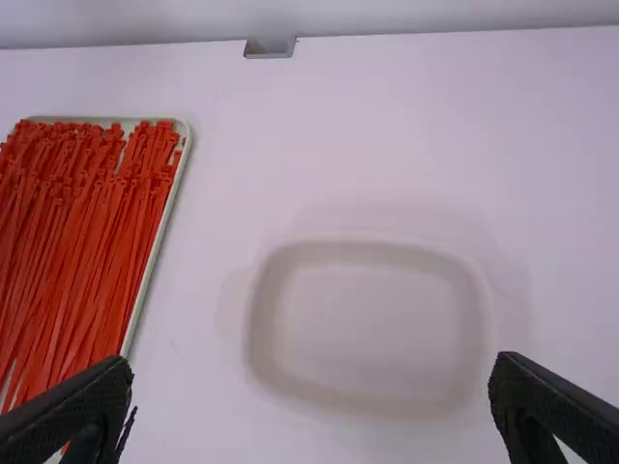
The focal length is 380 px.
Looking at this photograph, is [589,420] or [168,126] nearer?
[589,420]

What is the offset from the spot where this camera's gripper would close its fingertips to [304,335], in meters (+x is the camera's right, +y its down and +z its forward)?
(-0.006, 0.052, 0.236)

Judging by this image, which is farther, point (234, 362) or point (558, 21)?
point (558, 21)

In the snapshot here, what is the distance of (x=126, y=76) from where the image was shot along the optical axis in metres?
0.49

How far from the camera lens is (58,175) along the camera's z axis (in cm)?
44.2

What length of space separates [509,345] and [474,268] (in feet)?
0.24

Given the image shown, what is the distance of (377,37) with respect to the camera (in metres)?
0.44

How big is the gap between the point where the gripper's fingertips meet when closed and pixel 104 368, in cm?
4.8

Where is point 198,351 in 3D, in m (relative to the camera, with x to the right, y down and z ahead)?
(-0.103, 0.106, 0.348)

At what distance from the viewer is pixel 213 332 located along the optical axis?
35.2 cm

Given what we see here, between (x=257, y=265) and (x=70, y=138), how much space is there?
0.32 m

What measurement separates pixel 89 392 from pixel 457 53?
45.1 cm

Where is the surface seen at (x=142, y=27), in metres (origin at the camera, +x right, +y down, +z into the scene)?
(-0.227, -0.283, 0.508)

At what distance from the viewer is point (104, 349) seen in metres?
0.36

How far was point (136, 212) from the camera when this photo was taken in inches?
15.76

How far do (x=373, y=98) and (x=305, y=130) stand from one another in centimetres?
8.1

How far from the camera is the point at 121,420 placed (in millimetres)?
91

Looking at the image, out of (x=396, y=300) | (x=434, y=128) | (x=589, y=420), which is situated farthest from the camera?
(x=434, y=128)

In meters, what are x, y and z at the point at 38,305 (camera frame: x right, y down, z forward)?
(-0.281, 0.072, 0.387)

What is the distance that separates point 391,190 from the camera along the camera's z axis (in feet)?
1.20

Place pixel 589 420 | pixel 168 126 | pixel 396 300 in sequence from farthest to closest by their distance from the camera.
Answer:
pixel 168 126 > pixel 396 300 > pixel 589 420

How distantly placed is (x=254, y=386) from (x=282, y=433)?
0.04m

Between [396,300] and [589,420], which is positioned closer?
[589,420]

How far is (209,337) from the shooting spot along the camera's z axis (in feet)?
1.15

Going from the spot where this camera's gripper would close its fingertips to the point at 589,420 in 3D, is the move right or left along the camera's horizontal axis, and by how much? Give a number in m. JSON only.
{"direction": "right", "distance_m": 0.046}

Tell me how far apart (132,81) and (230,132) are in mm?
175

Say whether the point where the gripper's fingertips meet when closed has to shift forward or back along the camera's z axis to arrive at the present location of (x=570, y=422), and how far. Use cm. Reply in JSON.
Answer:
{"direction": "back", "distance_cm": 2.8}
